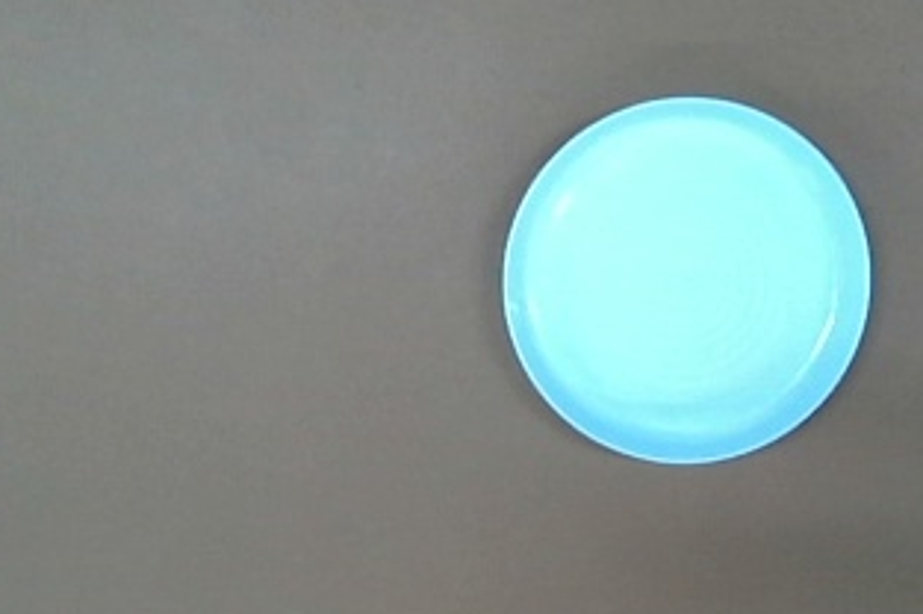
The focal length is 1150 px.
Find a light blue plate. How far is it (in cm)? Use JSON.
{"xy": [688, 240], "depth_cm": 59.2}
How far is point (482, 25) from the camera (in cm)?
59.2
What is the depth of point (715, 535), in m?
0.619
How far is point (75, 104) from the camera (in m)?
0.609
